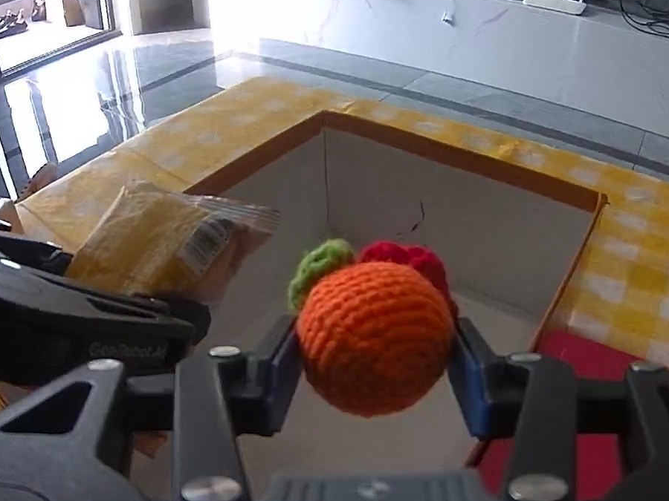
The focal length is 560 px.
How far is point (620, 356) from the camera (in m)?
0.209
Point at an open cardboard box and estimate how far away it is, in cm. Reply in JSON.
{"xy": [462, 162], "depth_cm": 35.3}
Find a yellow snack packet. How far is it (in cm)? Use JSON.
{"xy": [169, 247], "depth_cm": 21.0}
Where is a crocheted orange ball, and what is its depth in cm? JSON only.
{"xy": [373, 336], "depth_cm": 11.0}
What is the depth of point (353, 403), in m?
0.113
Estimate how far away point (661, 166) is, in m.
1.423
